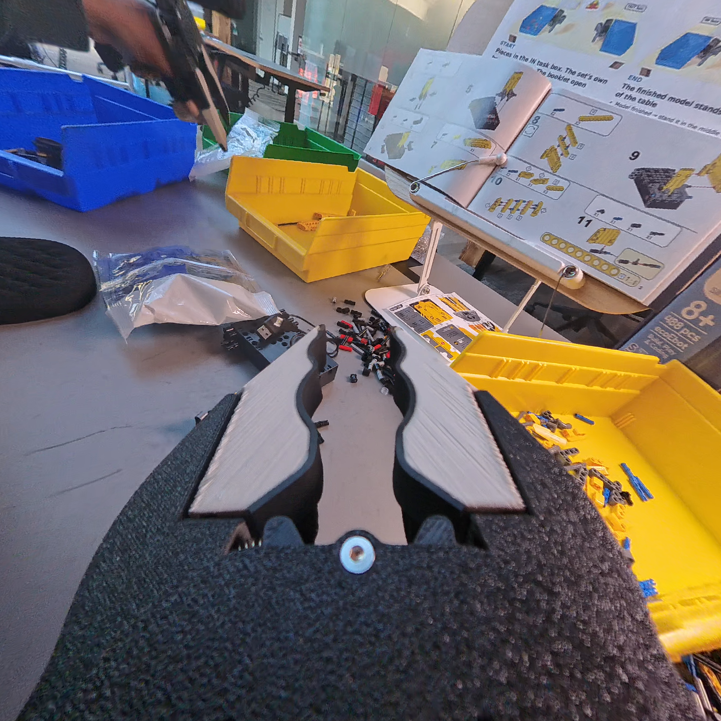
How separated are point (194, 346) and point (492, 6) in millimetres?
479

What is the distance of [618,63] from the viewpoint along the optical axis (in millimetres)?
271

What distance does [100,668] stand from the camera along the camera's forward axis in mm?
40

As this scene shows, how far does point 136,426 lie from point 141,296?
0.398 ft

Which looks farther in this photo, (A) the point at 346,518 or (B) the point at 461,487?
(A) the point at 346,518

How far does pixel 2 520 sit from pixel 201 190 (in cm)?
58.9

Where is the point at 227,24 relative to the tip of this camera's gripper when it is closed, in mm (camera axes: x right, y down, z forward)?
(-1799, -4533, 3947)

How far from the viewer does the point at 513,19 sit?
1.021 ft

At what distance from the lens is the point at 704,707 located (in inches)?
7.47

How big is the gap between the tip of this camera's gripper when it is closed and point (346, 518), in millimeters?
154

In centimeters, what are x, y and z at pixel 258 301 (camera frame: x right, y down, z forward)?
(-10.9, -6.3, 32.4)

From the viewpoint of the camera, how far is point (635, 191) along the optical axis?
26.2cm

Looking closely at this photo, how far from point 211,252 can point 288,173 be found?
217 mm

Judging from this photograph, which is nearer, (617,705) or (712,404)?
(617,705)

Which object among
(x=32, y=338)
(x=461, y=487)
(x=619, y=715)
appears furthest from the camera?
(x=32, y=338)

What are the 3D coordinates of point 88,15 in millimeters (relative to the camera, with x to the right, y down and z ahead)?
(-283, -359, 314)

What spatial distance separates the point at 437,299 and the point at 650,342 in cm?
27.8

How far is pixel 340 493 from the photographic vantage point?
0.788 ft

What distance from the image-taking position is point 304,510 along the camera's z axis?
0.076m

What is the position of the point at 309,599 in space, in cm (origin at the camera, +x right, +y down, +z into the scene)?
(-0.8, 3.7, 4.6)

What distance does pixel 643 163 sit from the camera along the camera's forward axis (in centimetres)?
26.0

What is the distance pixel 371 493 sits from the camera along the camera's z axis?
247 mm

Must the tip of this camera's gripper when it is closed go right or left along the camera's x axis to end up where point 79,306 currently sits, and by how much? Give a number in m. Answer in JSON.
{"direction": "left", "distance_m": 0.276}

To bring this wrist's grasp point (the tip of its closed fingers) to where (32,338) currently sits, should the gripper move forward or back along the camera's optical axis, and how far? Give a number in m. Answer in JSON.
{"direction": "forward", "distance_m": 0.110}

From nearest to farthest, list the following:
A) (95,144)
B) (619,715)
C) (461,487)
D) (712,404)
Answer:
(619,715) → (461,487) → (712,404) → (95,144)

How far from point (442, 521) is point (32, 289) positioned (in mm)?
393

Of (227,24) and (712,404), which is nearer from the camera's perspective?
(712,404)
